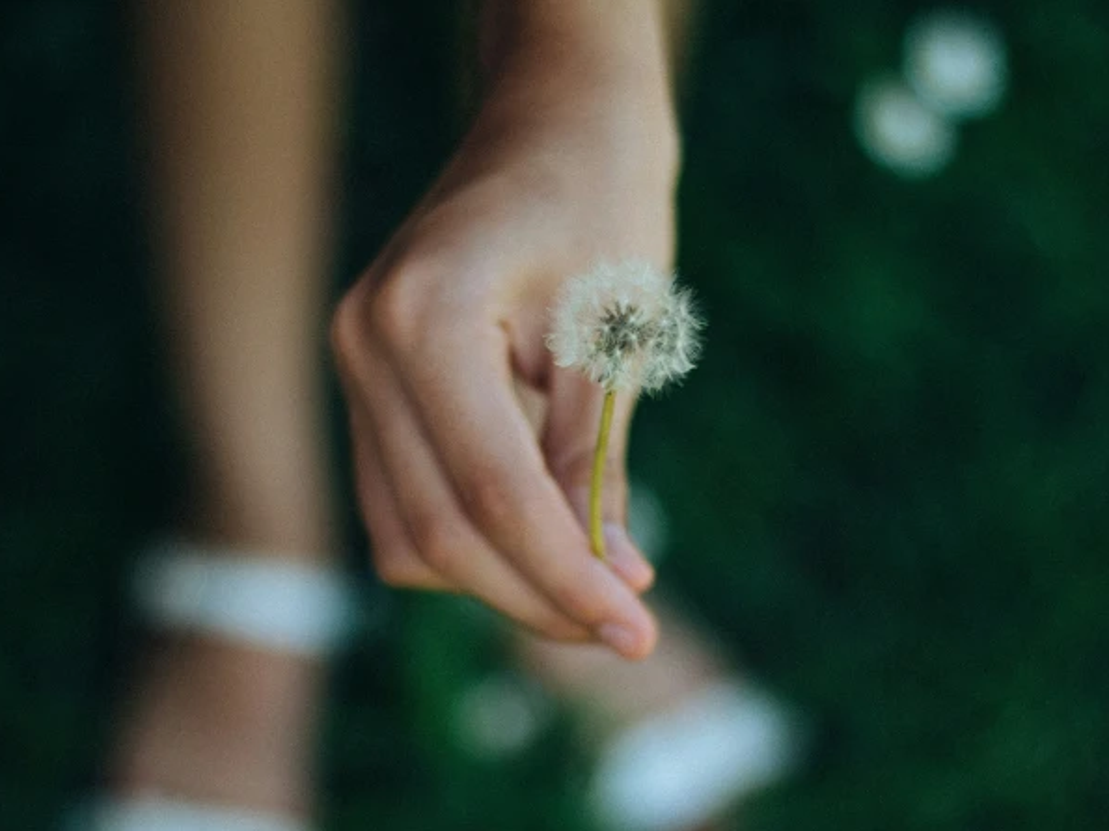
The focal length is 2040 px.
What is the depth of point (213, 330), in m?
0.690
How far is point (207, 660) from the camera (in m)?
0.757
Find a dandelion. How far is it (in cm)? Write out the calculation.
Pixel: (621, 343)
Edges: (591, 548), (636, 261)
Apparent size = √((636 − 591)² + (548 − 261)²) = 291 px
Actual size ≈ 6.5 cm
Depth = focal length × actual size / apparent size = 2040 × 6.5 / 291 = 45.6 cm
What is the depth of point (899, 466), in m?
0.855
